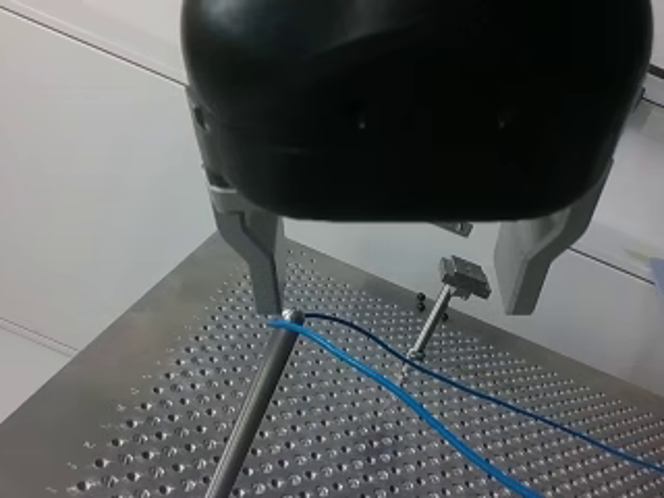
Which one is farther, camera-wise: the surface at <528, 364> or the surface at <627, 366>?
The surface at <627, 366> is more distant.
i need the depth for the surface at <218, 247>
Roughly 688 millimetres.
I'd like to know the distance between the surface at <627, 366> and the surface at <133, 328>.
Straight line: 1062 millimetres.
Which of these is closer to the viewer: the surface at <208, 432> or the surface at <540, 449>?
The surface at <208, 432> is nearer the lens.
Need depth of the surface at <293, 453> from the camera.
437 millimetres or so.
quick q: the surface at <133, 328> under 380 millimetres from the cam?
no
